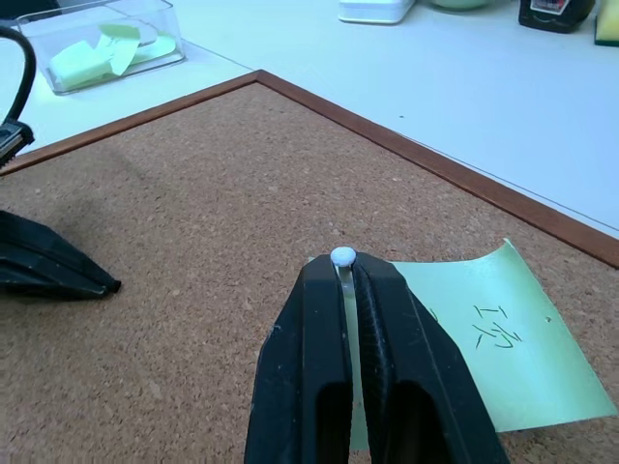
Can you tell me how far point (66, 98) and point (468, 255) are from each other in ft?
1.335

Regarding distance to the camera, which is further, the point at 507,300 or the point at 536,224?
the point at 536,224

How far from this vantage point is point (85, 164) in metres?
0.266

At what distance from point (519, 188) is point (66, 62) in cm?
43.2

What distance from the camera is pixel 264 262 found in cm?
18.9

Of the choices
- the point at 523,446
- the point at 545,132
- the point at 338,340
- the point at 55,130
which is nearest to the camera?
the point at 338,340

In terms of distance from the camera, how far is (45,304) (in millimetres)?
178

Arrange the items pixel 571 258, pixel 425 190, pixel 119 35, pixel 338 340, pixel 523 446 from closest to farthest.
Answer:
pixel 338 340
pixel 523 446
pixel 571 258
pixel 425 190
pixel 119 35

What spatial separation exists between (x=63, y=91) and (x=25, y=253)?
302 millimetres

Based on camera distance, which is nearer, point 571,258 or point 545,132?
point 571,258

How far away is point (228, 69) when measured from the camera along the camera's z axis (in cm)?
40.4

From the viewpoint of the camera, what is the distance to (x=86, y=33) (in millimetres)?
384

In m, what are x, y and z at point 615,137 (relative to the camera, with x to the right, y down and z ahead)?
(0.224, -0.069, 0.270)

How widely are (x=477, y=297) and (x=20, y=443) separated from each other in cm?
17.2

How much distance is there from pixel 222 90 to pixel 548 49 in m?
0.336

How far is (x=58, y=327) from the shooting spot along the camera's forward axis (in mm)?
169

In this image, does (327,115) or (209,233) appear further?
(327,115)

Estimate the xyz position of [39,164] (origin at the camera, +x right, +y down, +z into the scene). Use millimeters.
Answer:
(-189, -49, 270)

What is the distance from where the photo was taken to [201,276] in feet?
0.607

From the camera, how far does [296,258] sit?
19.0 centimetres

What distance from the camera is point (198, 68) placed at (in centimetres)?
41.2

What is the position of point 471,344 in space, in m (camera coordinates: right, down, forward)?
(0.052, 0.034, 0.118)

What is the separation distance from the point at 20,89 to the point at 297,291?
0.204 m
